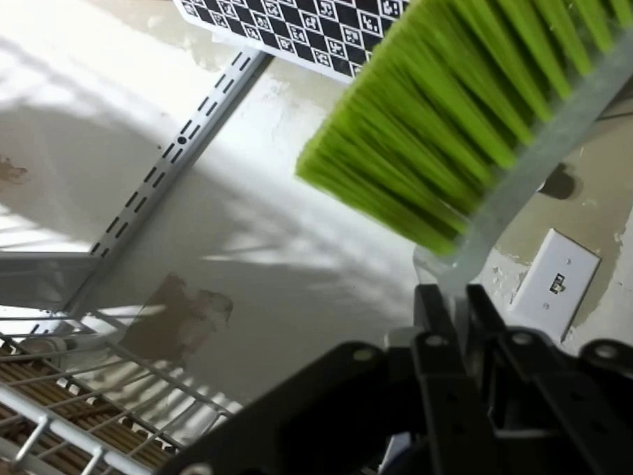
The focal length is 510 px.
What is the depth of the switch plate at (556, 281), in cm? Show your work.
Physical span ≈ 6.8 cm
Opposite edges: (526, 274), (579, 303)
Span in pixels = √((579 - 526)² + (303 - 274)²) = 60 px
Distance from the camera = focal length × physical span / span in pixels = 510 × 6.8 / 60 = 57.8 cm
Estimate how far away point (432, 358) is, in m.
0.119
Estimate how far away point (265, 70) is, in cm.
59.3
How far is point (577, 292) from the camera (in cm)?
58.3
